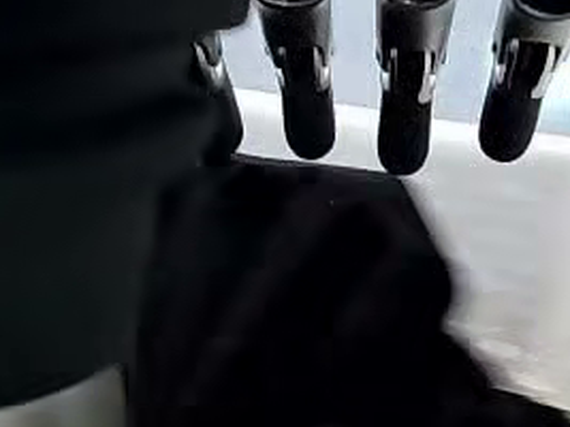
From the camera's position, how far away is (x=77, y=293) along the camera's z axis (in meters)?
0.077

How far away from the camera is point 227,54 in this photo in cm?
47.8

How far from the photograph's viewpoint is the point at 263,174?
0.214 metres

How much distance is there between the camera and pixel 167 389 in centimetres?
15.1

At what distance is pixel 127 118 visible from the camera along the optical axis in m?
0.070

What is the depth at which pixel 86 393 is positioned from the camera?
83 mm

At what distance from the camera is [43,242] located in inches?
2.79

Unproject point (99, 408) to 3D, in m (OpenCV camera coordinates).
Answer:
(-0.023, 0.025, 0.085)

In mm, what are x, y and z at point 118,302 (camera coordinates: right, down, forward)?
(-20, 11, 81)

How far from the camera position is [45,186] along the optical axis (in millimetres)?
67

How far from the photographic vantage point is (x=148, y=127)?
7.2cm

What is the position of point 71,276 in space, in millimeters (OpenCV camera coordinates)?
(-23, 7, 75)
